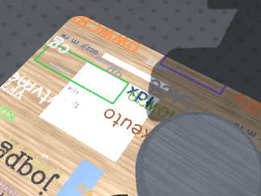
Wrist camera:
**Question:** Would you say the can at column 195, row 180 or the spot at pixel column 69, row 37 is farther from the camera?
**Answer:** The spot at pixel column 69, row 37

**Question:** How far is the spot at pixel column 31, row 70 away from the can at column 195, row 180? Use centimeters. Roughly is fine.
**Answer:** ~24cm

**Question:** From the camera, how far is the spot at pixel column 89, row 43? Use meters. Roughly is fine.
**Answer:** ~0.35m

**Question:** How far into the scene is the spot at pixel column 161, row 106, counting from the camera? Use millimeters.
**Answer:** ~307mm

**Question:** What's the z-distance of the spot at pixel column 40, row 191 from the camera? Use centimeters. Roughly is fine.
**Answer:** ~27cm

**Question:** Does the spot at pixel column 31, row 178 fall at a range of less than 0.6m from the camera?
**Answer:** Yes

